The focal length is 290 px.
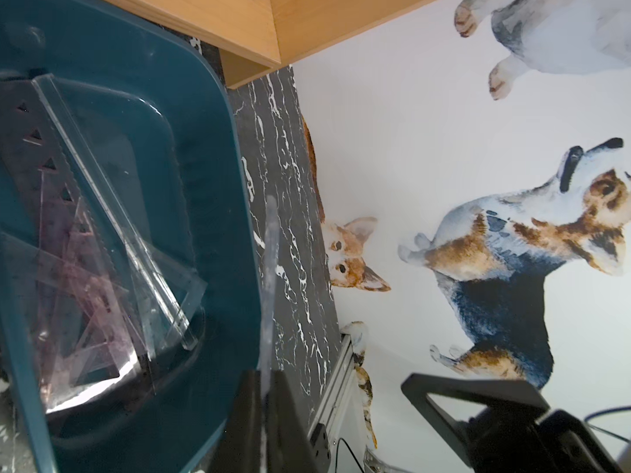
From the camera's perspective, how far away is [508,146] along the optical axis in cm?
48.2

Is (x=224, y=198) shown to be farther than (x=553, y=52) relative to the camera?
No

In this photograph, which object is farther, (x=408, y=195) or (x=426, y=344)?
(x=426, y=344)

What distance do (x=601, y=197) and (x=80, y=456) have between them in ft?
2.055

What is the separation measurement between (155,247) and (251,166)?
0.174 m

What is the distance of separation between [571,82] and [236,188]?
474 mm

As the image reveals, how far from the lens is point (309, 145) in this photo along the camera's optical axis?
56.4cm

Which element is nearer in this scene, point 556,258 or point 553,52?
point 553,52

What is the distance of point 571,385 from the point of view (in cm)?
54.9

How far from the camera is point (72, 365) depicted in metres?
0.155

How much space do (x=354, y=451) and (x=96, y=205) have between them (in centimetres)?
68.1

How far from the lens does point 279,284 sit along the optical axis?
0.406 metres

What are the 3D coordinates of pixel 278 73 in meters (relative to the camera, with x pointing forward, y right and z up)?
(0.440, -0.059, 0.238)

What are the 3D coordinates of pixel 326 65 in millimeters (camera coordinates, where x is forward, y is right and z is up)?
(515, 17, 284)

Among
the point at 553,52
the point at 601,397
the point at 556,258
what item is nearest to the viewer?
the point at 553,52

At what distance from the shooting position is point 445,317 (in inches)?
23.27

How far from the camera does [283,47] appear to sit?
28.6 cm

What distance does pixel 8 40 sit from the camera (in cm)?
11.1

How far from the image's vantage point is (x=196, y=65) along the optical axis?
0.620 feet

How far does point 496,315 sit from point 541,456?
14.91 inches

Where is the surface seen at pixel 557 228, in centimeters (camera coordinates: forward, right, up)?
(49.4, 34.5, 1.3)

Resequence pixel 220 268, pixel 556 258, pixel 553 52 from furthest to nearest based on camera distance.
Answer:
pixel 556 258
pixel 553 52
pixel 220 268

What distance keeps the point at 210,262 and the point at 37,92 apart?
16.1 cm
